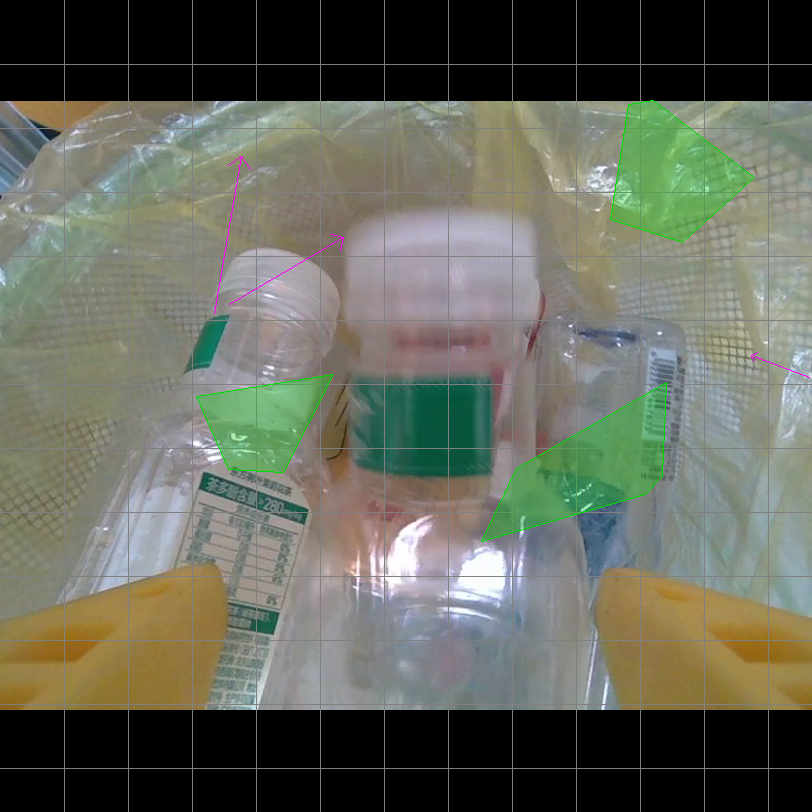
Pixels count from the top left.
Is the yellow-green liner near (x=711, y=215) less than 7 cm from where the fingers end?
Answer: No.
